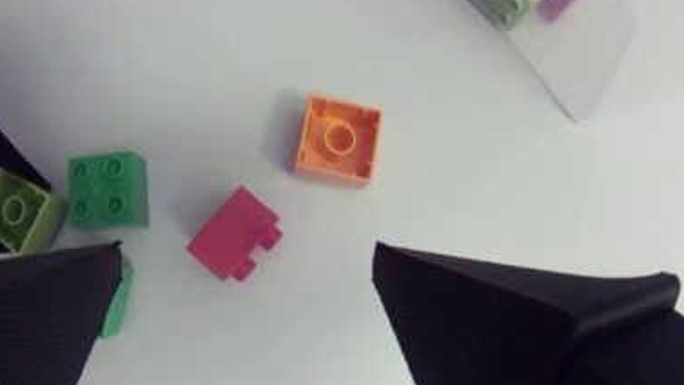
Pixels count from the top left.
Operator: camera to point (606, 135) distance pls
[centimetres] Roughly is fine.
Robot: Looks like 22 centimetres.
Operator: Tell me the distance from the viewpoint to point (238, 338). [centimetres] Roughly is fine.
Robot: Estimated at 17 centimetres.
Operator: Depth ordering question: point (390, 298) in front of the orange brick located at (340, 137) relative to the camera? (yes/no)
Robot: yes
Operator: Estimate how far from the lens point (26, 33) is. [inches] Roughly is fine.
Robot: Roughly 7 inches.
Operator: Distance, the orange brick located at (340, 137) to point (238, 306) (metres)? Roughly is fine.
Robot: They're about 0.08 metres apart.
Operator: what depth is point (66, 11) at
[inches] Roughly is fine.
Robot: 7 inches, roughly.
